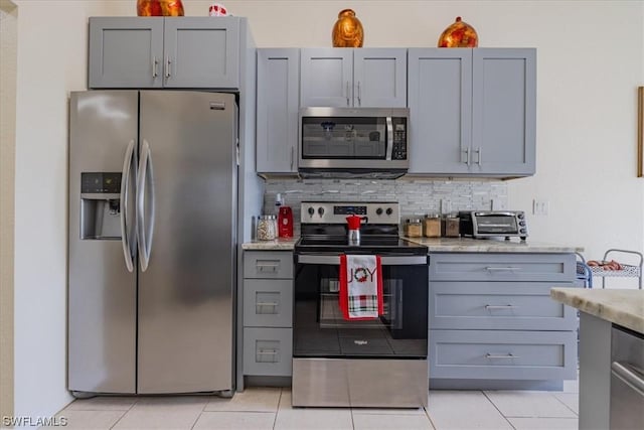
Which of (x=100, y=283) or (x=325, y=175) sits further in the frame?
(x=325, y=175)

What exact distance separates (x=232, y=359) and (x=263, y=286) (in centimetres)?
44

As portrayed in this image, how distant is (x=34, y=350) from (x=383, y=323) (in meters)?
1.74

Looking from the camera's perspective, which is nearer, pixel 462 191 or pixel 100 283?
pixel 100 283

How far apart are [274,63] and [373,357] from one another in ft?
6.38

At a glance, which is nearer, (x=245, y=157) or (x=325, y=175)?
(x=245, y=157)

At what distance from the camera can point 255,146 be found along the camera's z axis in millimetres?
2387

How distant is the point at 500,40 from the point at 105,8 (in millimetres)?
2867

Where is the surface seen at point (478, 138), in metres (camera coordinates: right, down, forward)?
(1.05, -0.51, 2.38)

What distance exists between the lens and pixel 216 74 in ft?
6.90

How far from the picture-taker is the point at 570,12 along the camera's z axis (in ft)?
9.07

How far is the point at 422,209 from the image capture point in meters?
2.75

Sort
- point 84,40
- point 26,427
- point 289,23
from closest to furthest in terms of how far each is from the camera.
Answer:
point 26,427
point 84,40
point 289,23

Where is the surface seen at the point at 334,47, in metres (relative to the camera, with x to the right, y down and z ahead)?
(0.09, -1.13, 2.40)

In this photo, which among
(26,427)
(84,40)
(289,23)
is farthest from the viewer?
(289,23)

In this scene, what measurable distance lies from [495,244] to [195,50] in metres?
2.14

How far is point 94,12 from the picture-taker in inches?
85.6

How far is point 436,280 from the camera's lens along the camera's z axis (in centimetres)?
206

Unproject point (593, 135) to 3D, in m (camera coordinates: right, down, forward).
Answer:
(2.11, -0.62, 2.76)

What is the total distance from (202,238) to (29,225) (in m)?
0.78

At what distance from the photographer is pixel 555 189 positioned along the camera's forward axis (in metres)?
2.78

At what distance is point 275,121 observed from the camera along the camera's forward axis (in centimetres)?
239

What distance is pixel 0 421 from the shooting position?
1.59 m
